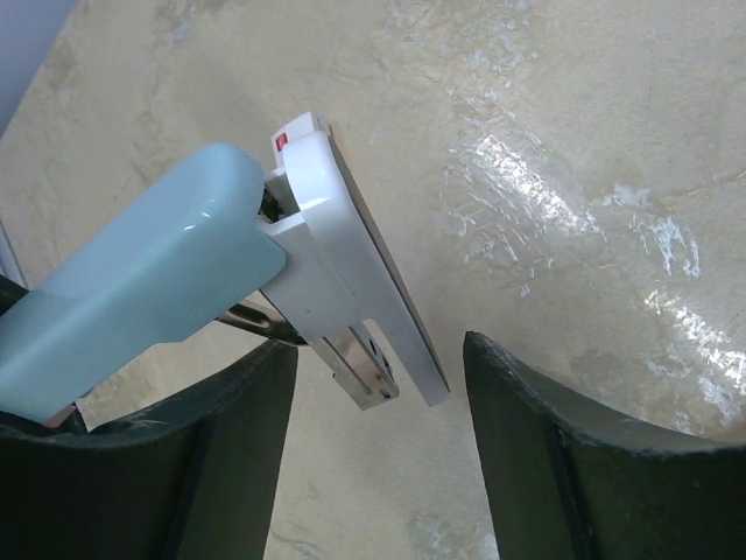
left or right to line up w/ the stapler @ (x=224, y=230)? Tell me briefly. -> Relative to my fingers, the stapler @ (x=224, y=230) is on my left.
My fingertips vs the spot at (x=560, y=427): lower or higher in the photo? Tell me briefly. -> In the photo, the fingertips appear higher than the spot at (x=560, y=427).
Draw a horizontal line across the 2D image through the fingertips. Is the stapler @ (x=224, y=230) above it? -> Yes.
